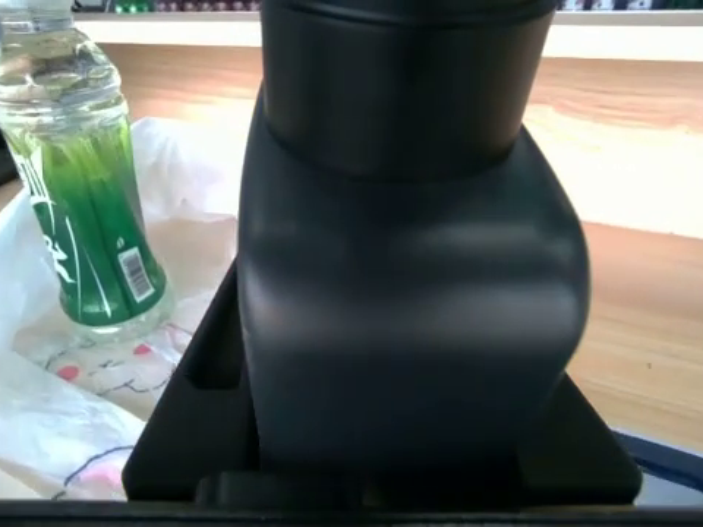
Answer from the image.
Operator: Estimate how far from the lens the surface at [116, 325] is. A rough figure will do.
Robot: Somewhere near 31 centimetres.
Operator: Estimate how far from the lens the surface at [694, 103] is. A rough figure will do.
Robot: Somewhere near 40 centimetres.
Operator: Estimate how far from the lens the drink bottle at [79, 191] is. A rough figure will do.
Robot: Somewhere near 27 centimetres.
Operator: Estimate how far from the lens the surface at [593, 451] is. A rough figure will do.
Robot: Somewhere near 7 centimetres.
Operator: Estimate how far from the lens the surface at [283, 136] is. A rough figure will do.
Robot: Somewhere near 6 centimetres.
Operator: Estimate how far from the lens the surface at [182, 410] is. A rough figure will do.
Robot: Somewhere near 7 centimetres.
